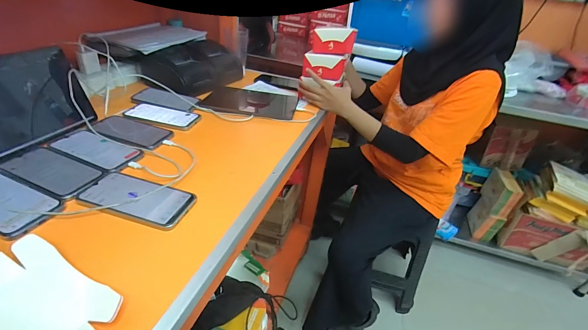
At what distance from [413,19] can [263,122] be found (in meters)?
0.60

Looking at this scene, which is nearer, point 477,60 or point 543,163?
point 477,60

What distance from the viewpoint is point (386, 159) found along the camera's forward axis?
1.00 metres

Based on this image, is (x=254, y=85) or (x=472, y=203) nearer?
(x=254, y=85)

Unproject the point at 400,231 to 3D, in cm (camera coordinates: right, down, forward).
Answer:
(40.3, 25.2, 110.3)

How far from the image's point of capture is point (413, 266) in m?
1.12

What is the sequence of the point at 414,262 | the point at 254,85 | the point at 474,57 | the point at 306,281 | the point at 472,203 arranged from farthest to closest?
the point at 472,203
the point at 306,281
the point at 414,262
the point at 254,85
the point at 474,57

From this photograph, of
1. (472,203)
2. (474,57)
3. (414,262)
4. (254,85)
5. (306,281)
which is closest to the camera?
(474,57)

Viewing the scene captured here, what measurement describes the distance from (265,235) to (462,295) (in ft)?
3.93

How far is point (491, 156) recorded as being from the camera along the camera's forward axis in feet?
4.95

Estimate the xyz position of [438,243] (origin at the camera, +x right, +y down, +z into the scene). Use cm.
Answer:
(80.8, 44.1, 162.7)

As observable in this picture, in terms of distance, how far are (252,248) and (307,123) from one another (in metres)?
0.65

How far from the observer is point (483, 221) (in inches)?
57.14

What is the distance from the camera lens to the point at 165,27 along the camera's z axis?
3.385ft

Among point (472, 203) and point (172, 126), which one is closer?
point (172, 126)

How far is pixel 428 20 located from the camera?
843 mm

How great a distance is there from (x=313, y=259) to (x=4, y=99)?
115.9 centimetres

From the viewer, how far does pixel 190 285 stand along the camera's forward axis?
1.168 feet

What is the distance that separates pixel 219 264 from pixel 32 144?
475 mm

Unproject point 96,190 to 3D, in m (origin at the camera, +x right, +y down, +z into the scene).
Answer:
(-0.322, 0.041, 0.473)

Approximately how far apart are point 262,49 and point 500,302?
71.20 inches

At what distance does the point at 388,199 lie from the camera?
1110 millimetres

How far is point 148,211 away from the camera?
1.450 ft
